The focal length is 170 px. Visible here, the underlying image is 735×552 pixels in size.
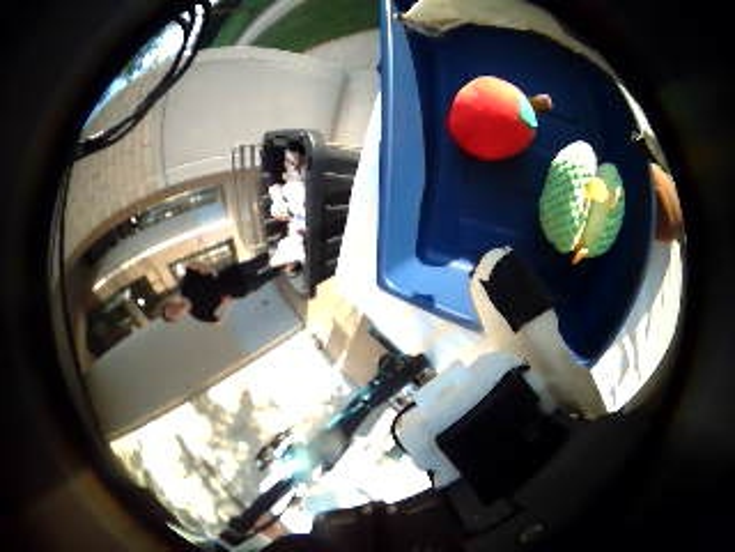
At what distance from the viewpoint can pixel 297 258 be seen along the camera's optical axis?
623 mm

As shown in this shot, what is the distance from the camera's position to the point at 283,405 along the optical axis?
7.268 ft

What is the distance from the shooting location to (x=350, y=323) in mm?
2063

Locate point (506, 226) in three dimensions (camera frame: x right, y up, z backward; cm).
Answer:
(15.6, 5.0, -15.8)

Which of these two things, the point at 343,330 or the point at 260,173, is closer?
the point at 260,173

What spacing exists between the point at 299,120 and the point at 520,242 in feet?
4.649

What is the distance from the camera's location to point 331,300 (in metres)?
2.155

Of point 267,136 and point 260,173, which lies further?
point 260,173

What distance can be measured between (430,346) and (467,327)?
19.0 cm

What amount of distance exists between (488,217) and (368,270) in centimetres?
22.3

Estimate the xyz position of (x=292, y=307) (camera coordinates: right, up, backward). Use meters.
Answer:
(-1.523, -0.743, -3.421)

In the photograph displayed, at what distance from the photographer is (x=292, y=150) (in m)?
0.397

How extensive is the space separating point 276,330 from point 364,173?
3547 mm

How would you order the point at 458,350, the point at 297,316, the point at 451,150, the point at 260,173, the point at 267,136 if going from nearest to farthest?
the point at 451,150, the point at 458,350, the point at 267,136, the point at 260,173, the point at 297,316

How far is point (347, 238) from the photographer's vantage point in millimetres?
341

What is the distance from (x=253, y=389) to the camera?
2.202 meters

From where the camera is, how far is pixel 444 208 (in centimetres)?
19.7

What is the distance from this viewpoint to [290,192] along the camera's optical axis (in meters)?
0.453

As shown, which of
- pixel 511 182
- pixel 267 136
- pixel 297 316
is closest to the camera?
pixel 511 182

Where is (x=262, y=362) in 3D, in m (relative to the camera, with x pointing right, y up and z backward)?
(-1.825, -1.608, -2.581)

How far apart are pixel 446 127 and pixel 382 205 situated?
0.131m

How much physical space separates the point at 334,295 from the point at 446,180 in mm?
1987
